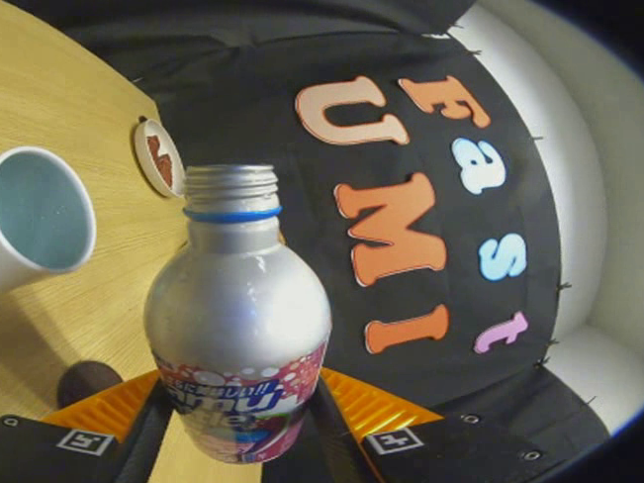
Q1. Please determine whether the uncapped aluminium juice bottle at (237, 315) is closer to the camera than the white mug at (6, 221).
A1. yes

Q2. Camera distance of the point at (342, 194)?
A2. 85.0 centimeters

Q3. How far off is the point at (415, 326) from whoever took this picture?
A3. 86.9 centimeters

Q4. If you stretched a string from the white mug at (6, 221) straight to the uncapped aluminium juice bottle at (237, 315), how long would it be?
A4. 17.0 centimeters

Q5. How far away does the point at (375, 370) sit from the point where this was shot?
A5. 86.1 centimeters

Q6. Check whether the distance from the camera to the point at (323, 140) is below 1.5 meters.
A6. yes

